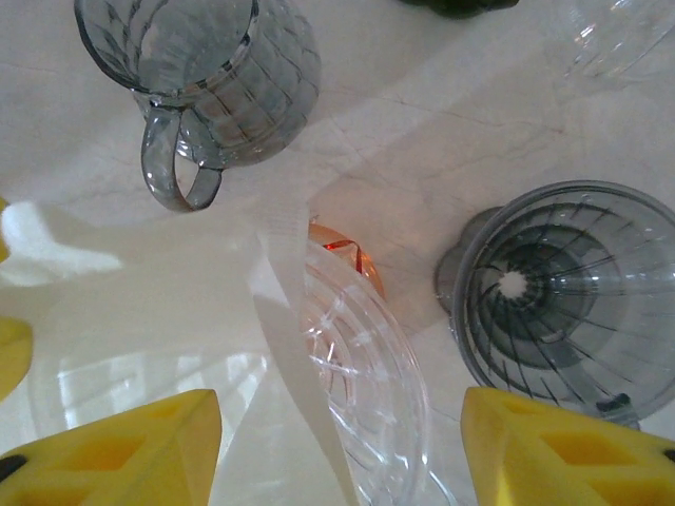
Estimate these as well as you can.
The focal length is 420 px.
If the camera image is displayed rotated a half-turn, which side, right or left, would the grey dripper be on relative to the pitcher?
left
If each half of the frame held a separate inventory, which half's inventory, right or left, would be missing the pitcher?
right
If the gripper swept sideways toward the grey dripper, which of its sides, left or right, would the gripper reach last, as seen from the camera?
right
